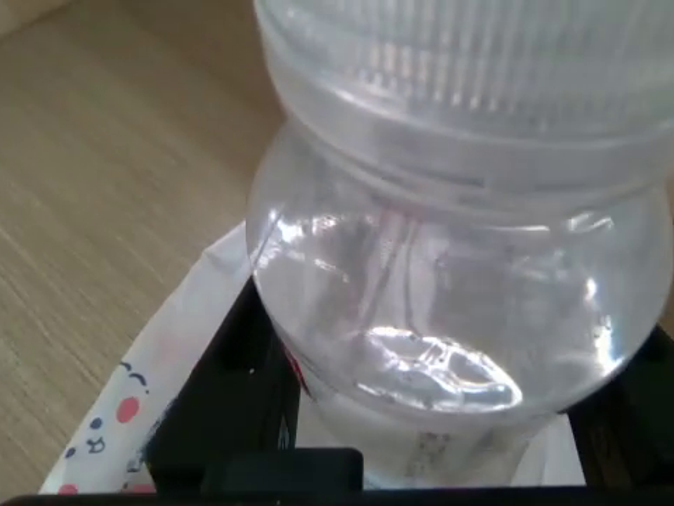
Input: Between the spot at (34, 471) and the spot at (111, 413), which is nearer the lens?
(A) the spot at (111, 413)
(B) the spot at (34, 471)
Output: (A) the spot at (111, 413)
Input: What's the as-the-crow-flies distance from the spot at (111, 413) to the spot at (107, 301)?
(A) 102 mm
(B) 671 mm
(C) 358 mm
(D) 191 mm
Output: (A) 102 mm
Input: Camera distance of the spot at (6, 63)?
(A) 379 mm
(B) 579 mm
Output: (A) 379 mm
